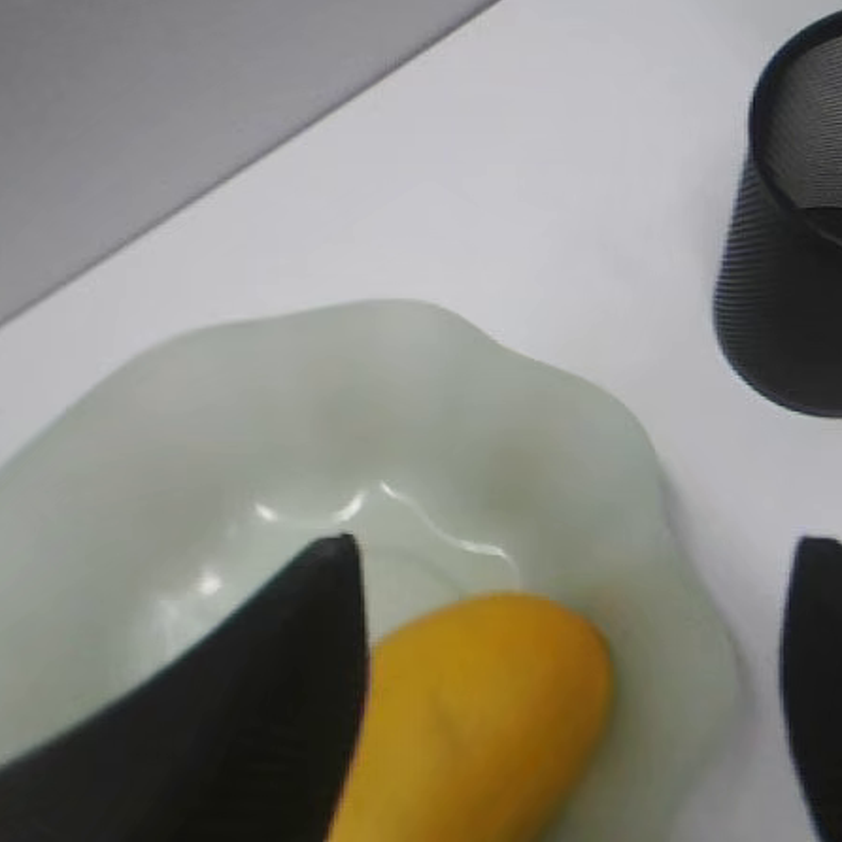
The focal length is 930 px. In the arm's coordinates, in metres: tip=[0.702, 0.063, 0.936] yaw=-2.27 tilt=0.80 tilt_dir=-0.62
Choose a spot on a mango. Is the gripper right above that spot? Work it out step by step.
Mango: at (484, 710)
Where the gripper would land: (598, 690)
Offset right in the image ≈ -0.027 m
Offset up in the image ≈ -0.005 m
Image right, in the arm's axes = (cos(yaw), sin(yaw)) = (cos(-2.27), sin(-2.27)) = (-0.644, -0.765)
Image up, in the arm's axes = (-sin(yaw), cos(yaw)) = (0.765, -0.644)
Move = offset right · image right + offset up · image up = -0.027 · (-0.644, -0.765) + (-0.005) · (0.765, -0.644) = (0.014, 0.024) m
Target = tip + move = (0.702, 0.063) + (0.014, 0.024) = (0.716, 0.087) m
Distance to move = √(0.014² + 0.024²) = 0.028 m
Lined up (within 0.02 m)? 0.028 ≥ 0.02, so no
